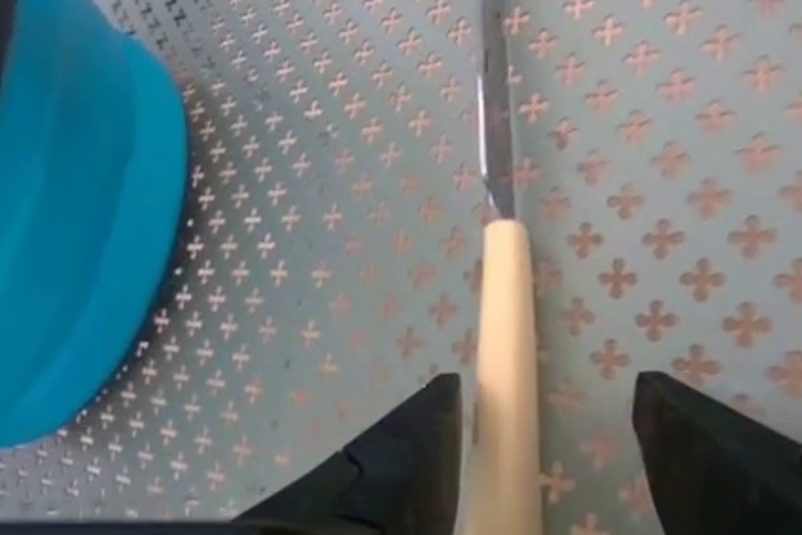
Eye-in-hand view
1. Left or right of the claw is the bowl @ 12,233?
Hmm, left.
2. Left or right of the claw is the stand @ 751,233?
Hmm, right.
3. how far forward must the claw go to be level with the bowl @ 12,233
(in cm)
About 3.0 cm, forward only.
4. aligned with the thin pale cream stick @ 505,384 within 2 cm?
Yes.
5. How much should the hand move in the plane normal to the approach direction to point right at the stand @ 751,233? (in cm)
Move the gripper 3.7 cm to the right and 2.7 cm up.
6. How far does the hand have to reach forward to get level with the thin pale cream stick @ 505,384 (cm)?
0.7 cm more.
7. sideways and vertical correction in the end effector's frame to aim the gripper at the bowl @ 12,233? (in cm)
The alignment correction needed for the bowl @ 12,233 in the gripper frame is 11.2 cm to the left and 2.2 cm up.
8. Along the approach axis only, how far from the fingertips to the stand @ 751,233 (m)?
0.012 m ahead.
